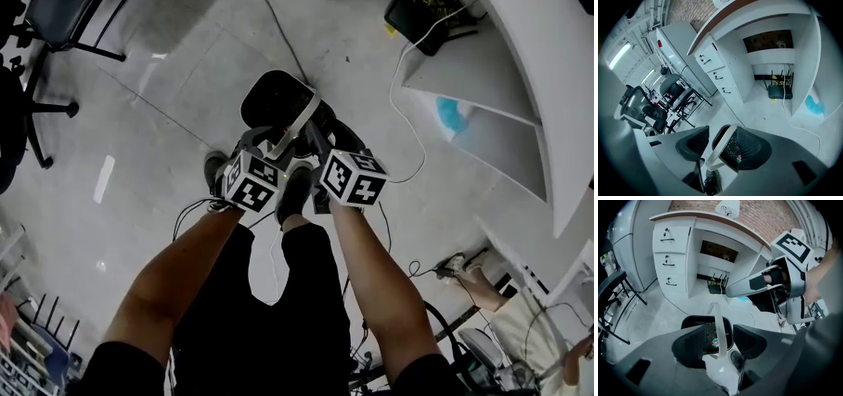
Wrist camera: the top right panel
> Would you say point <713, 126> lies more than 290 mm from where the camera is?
Yes
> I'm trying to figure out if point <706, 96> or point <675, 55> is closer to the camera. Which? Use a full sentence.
Checking point <706, 96> against point <675, 55>, the one with less depth is point <675, 55>.
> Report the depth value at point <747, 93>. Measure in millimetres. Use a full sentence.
The range from the camera to point <747, 93> is 682 mm.
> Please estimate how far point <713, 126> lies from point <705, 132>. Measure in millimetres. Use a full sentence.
In the real scene, point <713, 126> and point <705, 132> are separated by 636 mm, point to point.
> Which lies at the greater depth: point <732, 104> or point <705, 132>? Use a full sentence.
Of point <732, 104> and point <705, 132>, the one sitting further away is point <732, 104>.
